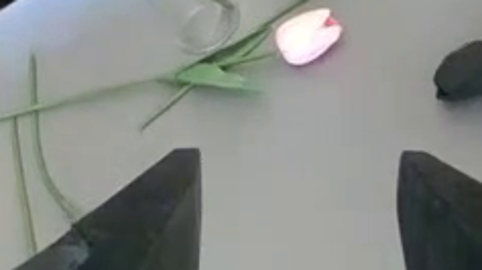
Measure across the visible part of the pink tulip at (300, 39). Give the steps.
Actual span ≈ 4.2 cm
Edge pixels: (283, 53), (330, 18)
Apparent span = sqrt((330 - 283)^2 + (53 - 18)^2) = 59 px
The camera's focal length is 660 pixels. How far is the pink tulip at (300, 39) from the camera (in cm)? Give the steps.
Depth = focal length * actual span / apparent span = 660 * 4.2 / 59 = 47.0 cm
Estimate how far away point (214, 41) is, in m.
0.532
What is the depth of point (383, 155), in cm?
42.7
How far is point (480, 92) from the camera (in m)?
0.412
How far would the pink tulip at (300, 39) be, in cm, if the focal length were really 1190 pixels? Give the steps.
Depth = focal length * actual span / apparent span = 1190 * 4.2 / 59 = 84.7 cm
